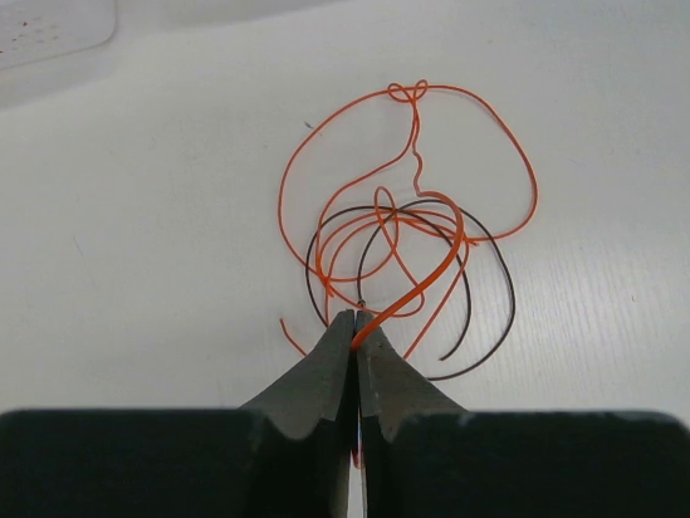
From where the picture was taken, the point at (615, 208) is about 303 millimetres away.
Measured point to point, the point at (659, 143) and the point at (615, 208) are 50 millimetres apart.
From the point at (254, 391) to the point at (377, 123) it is 195 millimetres.
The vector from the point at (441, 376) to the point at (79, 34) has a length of 336 millimetres.
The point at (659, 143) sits 304 millimetres from the camera.
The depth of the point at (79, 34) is 344 millimetres.
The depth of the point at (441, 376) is 306 millimetres.
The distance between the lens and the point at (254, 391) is 322 millimetres.
